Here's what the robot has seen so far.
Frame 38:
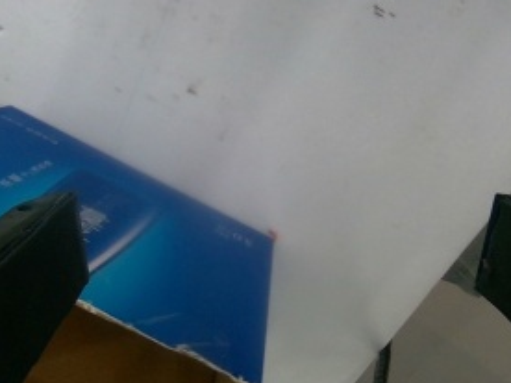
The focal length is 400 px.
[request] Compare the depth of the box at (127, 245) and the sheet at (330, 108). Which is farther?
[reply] The sheet
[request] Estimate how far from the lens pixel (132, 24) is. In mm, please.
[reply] About 293 mm
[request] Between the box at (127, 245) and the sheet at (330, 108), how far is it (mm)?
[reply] About 178 mm
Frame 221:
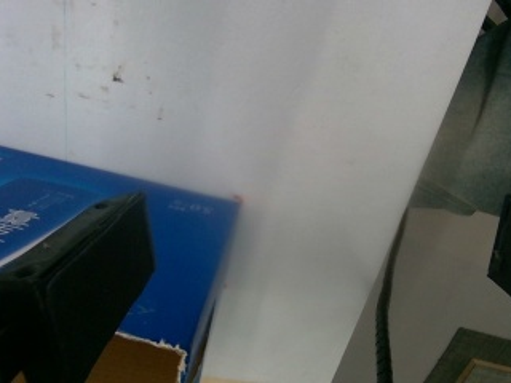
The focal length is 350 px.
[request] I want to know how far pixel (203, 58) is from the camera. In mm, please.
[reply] About 267 mm
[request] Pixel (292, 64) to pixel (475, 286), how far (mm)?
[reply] About 1094 mm
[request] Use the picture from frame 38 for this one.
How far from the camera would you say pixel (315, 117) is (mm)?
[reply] About 309 mm
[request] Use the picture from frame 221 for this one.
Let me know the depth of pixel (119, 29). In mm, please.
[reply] About 266 mm
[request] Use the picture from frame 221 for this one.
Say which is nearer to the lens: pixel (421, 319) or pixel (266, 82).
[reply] Pixel (266, 82)
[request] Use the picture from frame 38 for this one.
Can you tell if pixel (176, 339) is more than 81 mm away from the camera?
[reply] Yes
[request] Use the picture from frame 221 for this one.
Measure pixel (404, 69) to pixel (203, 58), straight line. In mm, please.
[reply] About 153 mm
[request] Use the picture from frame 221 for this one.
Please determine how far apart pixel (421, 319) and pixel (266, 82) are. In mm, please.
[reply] About 1114 mm
